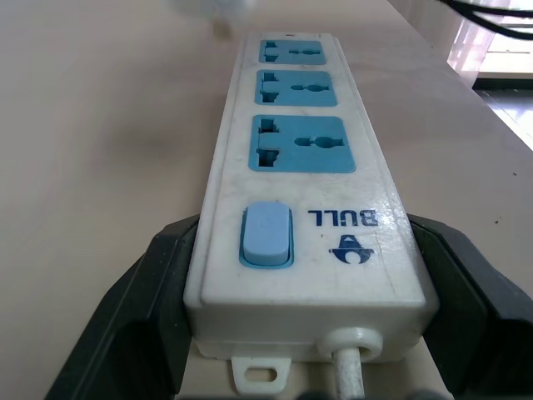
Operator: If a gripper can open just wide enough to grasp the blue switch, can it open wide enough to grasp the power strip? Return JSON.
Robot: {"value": "no"}
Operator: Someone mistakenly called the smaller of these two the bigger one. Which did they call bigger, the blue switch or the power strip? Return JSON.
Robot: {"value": "the blue switch"}
